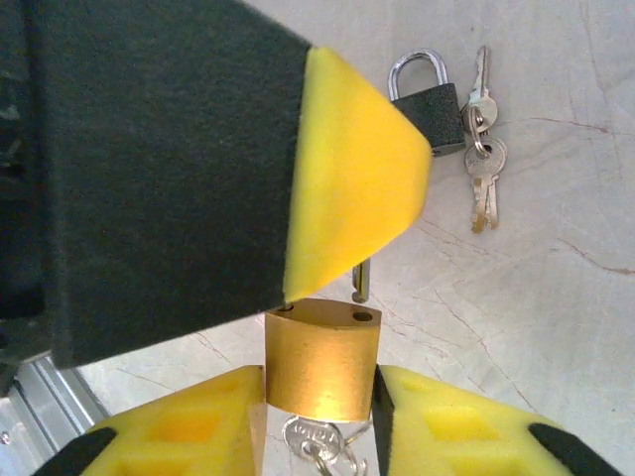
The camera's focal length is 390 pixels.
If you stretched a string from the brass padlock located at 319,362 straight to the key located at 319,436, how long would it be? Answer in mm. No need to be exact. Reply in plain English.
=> Approximately 30 millimetres.
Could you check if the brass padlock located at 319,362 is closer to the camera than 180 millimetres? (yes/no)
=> Yes
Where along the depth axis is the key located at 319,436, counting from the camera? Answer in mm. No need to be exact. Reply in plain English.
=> 97 millimetres, roughly.
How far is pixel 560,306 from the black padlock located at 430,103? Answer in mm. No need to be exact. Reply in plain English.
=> It's about 98 millimetres.
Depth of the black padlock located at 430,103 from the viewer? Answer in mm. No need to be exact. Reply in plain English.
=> 167 millimetres, roughly.
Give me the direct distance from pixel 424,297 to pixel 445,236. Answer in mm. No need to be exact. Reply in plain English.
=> They're about 28 millimetres apart.
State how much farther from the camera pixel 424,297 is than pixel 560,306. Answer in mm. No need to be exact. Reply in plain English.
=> It's 24 millimetres farther away.
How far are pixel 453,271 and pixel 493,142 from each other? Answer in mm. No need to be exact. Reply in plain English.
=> Looks like 57 millimetres.
